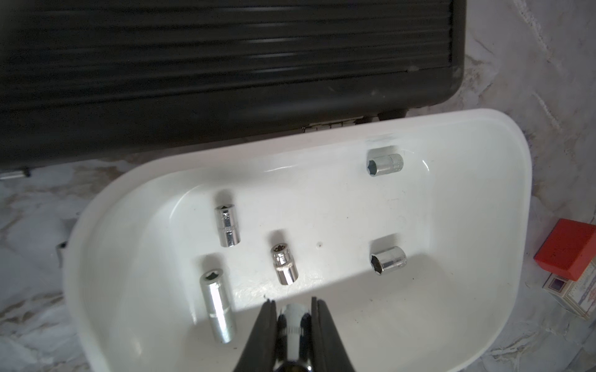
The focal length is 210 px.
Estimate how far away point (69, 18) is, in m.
0.067
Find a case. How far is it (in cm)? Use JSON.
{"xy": [225, 65], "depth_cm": 8.0}
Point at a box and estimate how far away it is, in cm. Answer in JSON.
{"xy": [484, 225], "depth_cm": 15.2}
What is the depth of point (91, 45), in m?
0.070
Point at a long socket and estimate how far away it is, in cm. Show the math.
Location: (216, 308)
Edge pixels: (210, 270), (226, 343)
Span in pixels = √((226 − 210)² + (343 − 270)²) = 75 px
Real span ≈ 5.0 cm
Depth = focal length × real span ÷ span in pixels = 210 × 5.0 ÷ 75 = 14.0 cm
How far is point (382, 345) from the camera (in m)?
0.165
